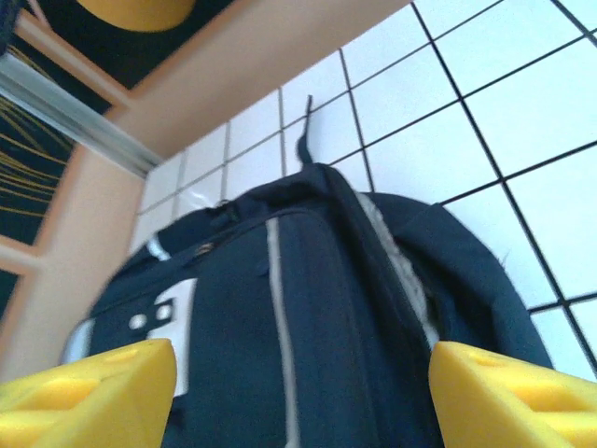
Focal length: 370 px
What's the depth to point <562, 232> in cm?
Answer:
23.9
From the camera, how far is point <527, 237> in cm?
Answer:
25.0
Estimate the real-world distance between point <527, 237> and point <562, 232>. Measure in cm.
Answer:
2.0
